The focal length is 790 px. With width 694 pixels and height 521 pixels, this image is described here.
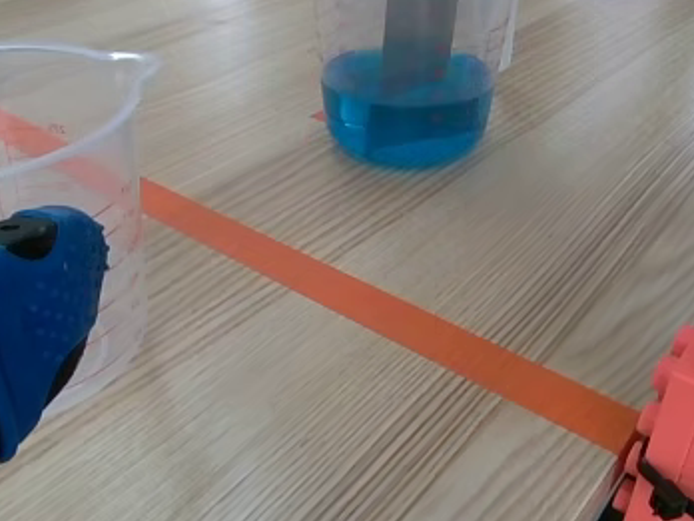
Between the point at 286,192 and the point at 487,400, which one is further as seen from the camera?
the point at 286,192

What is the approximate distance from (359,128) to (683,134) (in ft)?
0.558

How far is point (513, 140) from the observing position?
0.385 m

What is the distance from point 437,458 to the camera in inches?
8.54

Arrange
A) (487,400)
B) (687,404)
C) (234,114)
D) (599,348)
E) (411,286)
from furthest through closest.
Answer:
1. (234,114)
2. (411,286)
3. (599,348)
4. (487,400)
5. (687,404)

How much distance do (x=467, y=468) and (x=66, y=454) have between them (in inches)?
4.36

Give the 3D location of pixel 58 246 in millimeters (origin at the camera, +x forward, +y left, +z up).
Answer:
(98, 36, 2)

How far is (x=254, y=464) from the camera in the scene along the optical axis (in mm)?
215

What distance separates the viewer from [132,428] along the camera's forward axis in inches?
8.87

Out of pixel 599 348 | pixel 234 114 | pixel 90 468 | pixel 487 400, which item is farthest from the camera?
pixel 234 114

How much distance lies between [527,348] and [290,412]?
81 mm

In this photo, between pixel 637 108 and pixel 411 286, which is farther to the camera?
pixel 637 108

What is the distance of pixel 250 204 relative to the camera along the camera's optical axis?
1.085 ft

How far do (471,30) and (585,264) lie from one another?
0.345 feet

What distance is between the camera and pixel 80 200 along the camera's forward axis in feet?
0.634

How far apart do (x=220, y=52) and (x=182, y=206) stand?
7.46 inches

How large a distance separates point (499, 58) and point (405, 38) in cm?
5.8

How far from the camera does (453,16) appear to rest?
1.018ft

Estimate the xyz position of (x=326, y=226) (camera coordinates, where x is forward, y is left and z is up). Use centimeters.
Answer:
(31.7, 0.8, 1.4)

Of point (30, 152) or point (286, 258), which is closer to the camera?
point (30, 152)

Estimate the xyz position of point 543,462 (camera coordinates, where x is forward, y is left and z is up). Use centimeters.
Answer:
(21.6, -5.4, -5.6)

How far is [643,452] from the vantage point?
0.704 ft

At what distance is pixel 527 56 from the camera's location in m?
0.484
